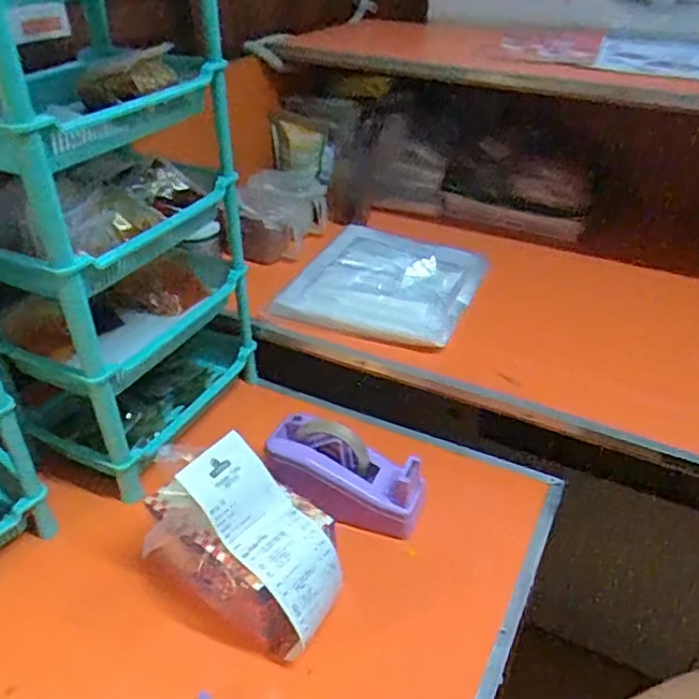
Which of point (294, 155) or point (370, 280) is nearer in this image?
point (370, 280)

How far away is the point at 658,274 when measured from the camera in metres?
1.06

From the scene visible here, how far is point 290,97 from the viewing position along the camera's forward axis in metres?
1.22

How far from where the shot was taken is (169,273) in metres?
0.90

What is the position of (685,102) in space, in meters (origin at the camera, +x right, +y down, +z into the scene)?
(0.437, -0.321, 0.825)

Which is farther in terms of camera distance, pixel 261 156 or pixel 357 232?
pixel 261 156

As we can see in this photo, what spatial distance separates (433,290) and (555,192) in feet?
1.45

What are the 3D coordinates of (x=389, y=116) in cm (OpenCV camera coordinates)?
(7.5, -44.1, 120.4)

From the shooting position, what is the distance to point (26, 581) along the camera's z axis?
0.71 meters

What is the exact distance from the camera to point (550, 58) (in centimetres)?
98.5

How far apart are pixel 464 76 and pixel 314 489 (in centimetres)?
72.0

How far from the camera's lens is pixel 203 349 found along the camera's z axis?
3.294 feet

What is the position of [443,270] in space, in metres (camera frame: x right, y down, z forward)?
(0.154, -0.129, 1.033)

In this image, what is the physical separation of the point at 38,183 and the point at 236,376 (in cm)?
46.2

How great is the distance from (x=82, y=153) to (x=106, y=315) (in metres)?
0.28

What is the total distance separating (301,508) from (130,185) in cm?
43.5

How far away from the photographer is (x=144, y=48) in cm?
72.5

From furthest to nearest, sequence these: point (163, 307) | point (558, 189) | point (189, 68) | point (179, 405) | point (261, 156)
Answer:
point (261, 156)
point (558, 189)
point (179, 405)
point (163, 307)
point (189, 68)

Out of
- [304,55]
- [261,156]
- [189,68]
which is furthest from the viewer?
[261,156]

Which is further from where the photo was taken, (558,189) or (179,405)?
(558,189)

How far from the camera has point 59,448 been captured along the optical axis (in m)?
0.82

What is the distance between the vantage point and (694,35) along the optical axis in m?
0.97

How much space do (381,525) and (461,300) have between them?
41.8 centimetres
